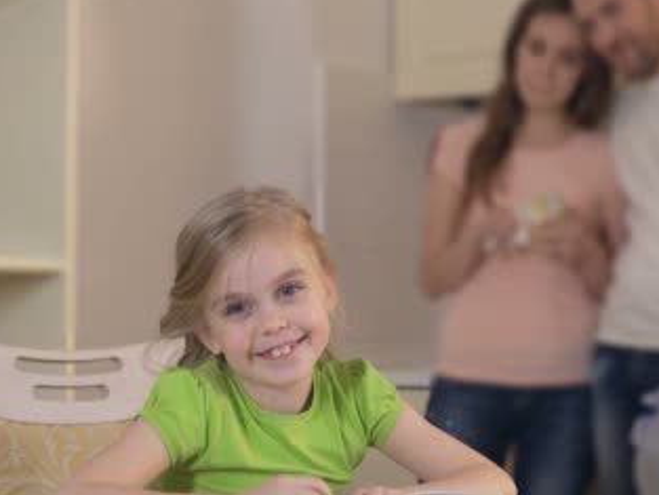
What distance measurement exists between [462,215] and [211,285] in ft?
5.72

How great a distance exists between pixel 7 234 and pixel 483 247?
0.92m

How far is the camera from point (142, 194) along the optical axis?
160 inches

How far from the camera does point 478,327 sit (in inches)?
132

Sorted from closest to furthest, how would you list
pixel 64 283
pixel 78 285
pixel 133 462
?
1. pixel 133 462
2. pixel 64 283
3. pixel 78 285

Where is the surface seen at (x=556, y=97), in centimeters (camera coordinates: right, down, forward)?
(44, -29, 339)

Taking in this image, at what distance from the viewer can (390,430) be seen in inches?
71.4

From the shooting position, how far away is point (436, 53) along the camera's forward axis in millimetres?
4176

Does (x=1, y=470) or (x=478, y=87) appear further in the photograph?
(x=478, y=87)

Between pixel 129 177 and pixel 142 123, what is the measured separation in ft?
0.45

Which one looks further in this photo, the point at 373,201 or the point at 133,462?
the point at 373,201

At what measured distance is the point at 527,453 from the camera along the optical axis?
332 cm

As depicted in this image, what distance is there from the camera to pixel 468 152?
3.45m

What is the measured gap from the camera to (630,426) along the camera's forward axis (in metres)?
3.23

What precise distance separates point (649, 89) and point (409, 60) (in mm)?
979

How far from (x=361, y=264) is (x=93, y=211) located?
68 cm

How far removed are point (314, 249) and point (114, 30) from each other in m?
2.28

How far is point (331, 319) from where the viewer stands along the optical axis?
190 cm

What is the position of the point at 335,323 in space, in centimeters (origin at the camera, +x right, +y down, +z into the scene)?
(1, 9, 196)

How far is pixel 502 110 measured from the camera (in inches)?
135

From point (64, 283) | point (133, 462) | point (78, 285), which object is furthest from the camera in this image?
point (78, 285)

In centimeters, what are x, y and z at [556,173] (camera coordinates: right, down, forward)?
(44, -14, 337)

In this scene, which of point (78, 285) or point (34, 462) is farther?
point (78, 285)
